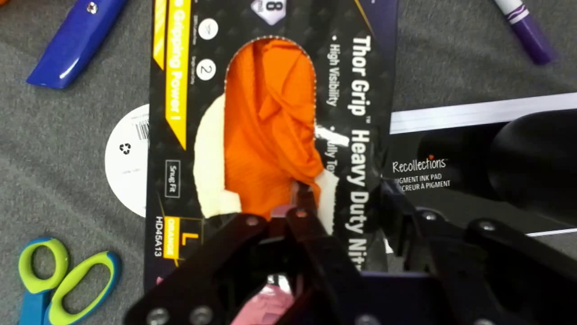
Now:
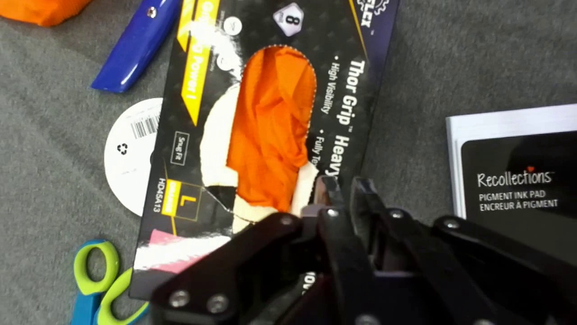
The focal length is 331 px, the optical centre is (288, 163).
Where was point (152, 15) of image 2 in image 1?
[93, 11]
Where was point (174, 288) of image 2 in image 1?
on the gripper
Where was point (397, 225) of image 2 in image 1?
on the gripper
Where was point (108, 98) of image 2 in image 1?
[46, 93]
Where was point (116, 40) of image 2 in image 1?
[52, 33]
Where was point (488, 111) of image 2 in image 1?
[405, 109]
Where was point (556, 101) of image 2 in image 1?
[455, 101]
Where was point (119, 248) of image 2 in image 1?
[68, 244]
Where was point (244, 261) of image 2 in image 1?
on the gripper
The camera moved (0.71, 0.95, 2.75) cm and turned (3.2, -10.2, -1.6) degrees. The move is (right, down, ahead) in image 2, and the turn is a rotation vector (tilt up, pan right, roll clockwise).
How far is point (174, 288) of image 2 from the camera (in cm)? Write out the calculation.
Match in image 1: it moves with the camera, so can't triangulate
Depth ≈ 8.6 cm
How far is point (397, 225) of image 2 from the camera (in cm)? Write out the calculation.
Match in image 1: it moves with the camera, so can't triangulate
Depth ≈ 12.1 cm
